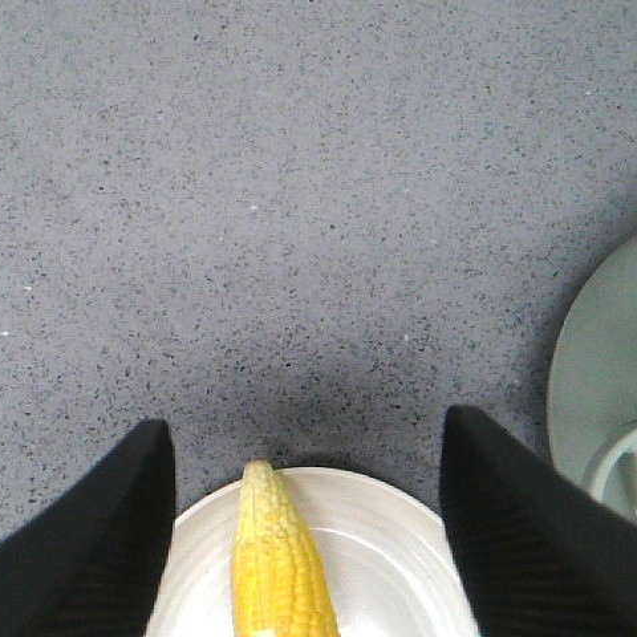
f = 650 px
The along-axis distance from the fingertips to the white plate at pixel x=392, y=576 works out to 151 millimetres.
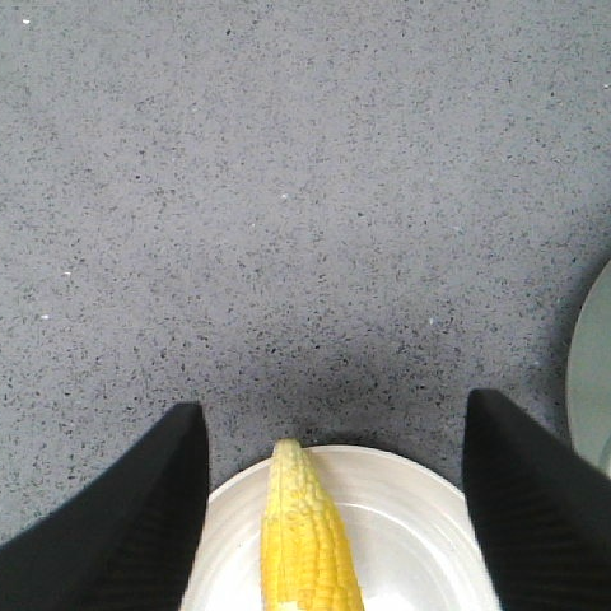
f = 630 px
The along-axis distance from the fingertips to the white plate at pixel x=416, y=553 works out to 151 millimetres.
